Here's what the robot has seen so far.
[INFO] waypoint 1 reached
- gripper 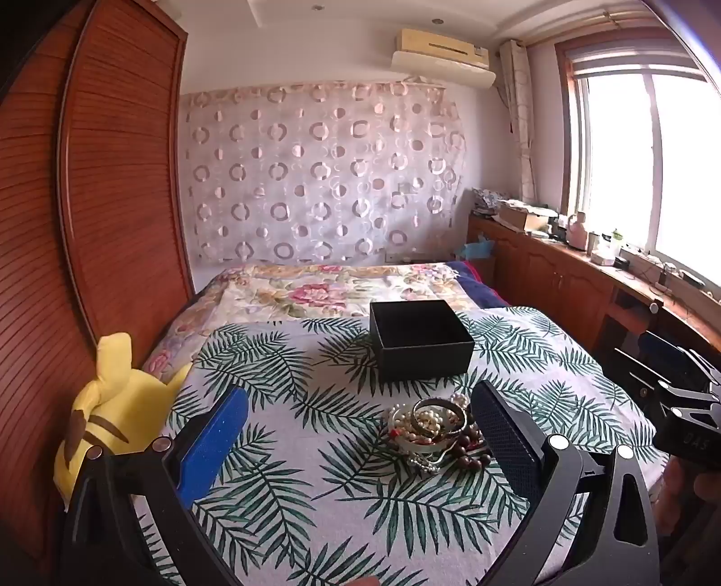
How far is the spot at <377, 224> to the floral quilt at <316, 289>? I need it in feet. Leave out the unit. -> 3.5
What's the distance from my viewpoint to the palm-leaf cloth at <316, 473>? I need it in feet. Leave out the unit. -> 0.8
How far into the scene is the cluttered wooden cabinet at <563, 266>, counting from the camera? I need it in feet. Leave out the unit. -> 4.1
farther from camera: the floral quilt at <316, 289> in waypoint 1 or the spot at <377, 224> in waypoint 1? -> spot at <377, 224> in waypoint 1
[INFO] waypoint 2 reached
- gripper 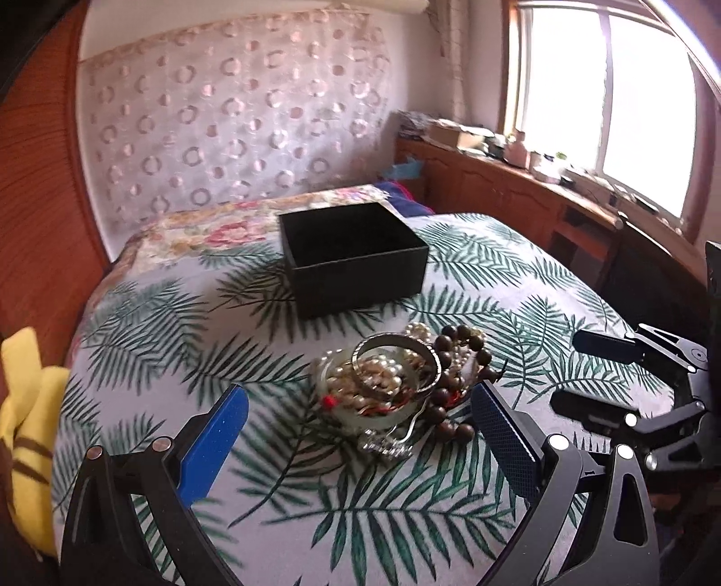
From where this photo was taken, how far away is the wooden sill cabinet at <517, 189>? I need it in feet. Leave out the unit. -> 3.9
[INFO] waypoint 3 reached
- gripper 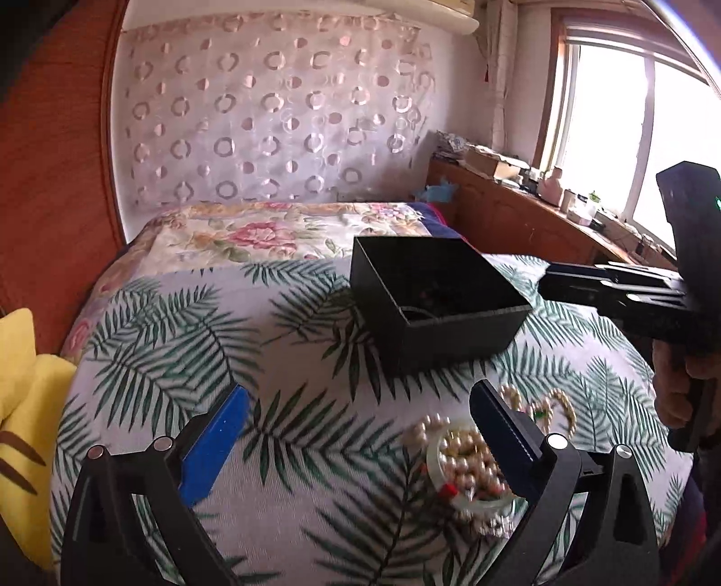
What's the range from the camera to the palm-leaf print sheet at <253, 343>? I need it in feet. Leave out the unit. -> 0.7
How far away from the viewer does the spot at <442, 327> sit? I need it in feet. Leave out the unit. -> 0.6
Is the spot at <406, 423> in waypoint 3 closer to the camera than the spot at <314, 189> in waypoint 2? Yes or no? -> yes
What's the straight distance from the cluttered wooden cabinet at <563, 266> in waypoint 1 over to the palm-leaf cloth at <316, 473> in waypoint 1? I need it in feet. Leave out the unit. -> 5.3
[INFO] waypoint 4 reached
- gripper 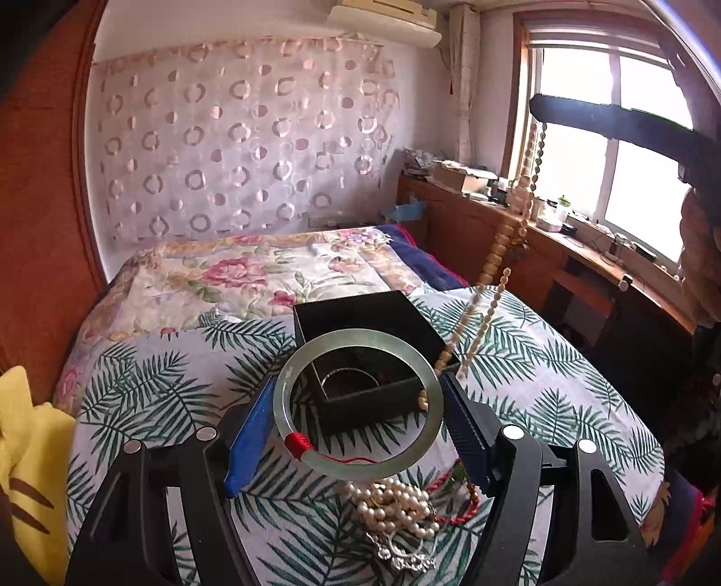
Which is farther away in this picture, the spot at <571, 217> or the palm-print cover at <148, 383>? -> spot at <571, 217>
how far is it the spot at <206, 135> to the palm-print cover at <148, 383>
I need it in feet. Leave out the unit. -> 6.1
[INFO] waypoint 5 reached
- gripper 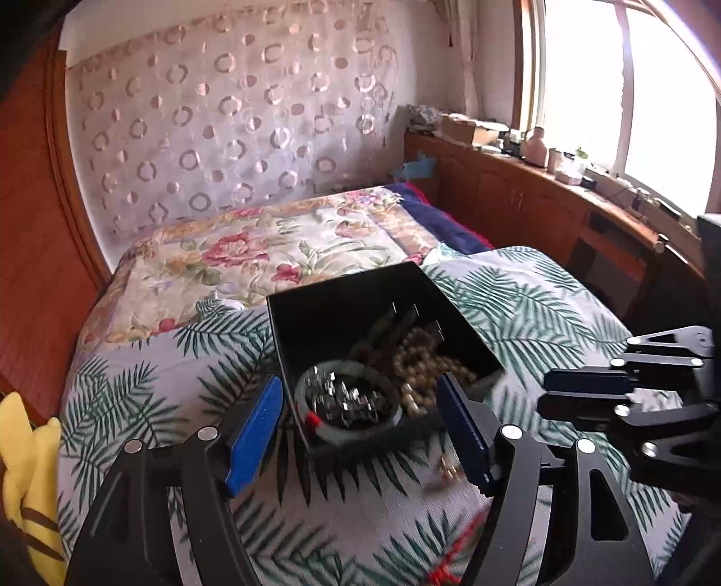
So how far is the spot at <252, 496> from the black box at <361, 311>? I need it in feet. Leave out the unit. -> 0.6
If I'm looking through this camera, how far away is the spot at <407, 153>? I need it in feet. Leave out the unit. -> 6.3
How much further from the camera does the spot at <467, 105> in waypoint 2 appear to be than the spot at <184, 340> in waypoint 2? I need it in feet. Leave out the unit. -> 4.6
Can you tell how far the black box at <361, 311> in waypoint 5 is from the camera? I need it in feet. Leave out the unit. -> 0.8
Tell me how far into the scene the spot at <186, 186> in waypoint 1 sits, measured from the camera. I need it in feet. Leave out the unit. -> 5.8
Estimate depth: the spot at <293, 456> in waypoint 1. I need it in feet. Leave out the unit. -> 0.8
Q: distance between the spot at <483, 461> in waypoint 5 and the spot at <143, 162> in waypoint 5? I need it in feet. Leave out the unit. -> 7.0
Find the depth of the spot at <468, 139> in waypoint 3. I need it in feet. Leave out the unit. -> 6.2
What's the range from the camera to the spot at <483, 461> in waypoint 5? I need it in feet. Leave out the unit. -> 0.2
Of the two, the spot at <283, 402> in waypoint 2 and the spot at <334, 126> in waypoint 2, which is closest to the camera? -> spot at <283, 402> in waypoint 2
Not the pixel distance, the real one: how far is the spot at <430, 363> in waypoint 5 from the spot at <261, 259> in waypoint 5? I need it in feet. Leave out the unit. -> 2.7
